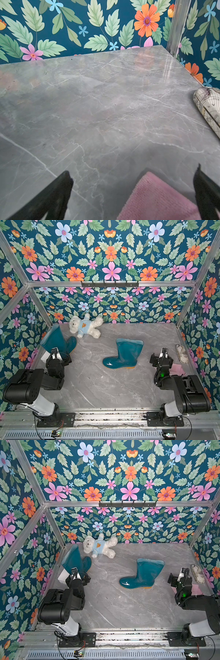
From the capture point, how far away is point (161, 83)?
11.38 inches

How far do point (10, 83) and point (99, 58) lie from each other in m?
0.24

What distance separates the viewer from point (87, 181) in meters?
0.17

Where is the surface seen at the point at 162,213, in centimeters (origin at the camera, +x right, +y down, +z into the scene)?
(6.1, 11.0, 13.6)

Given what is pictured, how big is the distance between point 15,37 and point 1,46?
0.157 ft

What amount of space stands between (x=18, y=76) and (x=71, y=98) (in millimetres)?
186

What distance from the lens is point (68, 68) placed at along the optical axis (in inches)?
14.63

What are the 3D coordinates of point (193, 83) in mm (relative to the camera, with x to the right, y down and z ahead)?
(207, -60, 280)

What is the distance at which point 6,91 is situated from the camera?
1.056ft

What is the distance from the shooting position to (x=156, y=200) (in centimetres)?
14.5

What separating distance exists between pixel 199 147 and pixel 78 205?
0.18 meters

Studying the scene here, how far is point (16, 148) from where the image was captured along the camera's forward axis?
0.722 ft

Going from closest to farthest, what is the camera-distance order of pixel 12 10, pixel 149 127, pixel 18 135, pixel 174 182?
pixel 174 182 < pixel 149 127 < pixel 18 135 < pixel 12 10

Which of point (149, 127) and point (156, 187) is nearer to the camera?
point (156, 187)

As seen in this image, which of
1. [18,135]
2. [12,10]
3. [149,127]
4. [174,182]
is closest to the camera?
[174,182]

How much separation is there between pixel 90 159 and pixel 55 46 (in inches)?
14.14

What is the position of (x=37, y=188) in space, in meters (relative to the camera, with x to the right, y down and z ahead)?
(-0.091, 0.094, 0.176)

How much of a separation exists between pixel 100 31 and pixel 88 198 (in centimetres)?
40.3

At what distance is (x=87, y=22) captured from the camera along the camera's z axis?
37.2 cm

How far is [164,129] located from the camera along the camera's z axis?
20.6cm

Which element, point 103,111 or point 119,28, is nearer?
point 103,111

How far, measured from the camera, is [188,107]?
9.07 inches

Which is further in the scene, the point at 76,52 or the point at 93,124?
the point at 76,52
